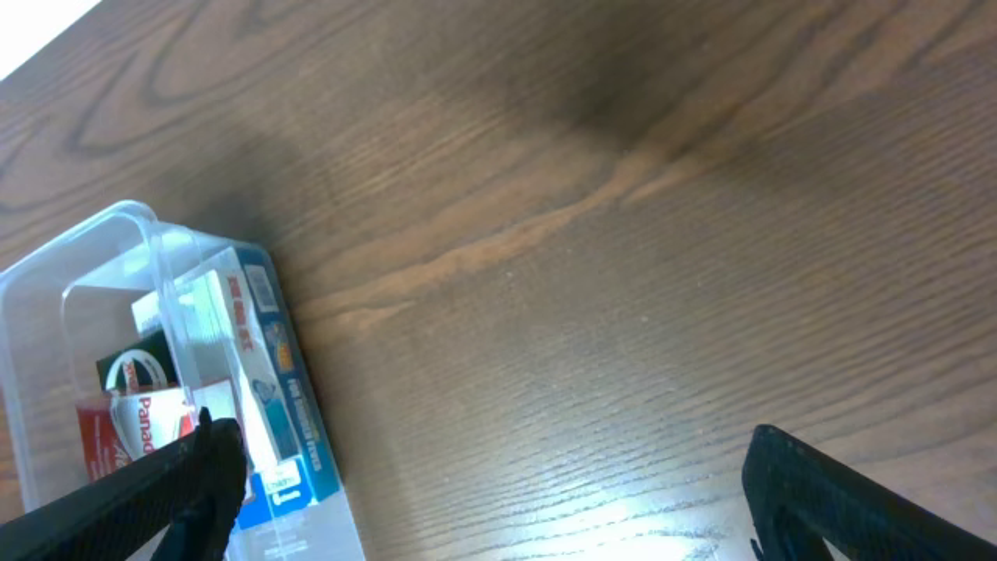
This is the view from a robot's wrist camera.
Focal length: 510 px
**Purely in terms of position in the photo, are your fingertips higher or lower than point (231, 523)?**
Higher

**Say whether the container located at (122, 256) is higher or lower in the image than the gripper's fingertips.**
Higher

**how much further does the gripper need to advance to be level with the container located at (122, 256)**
About 20.4 centimeters

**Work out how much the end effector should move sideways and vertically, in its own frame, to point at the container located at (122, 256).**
Left by 22.3 centimeters, down by 4.1 centimeters

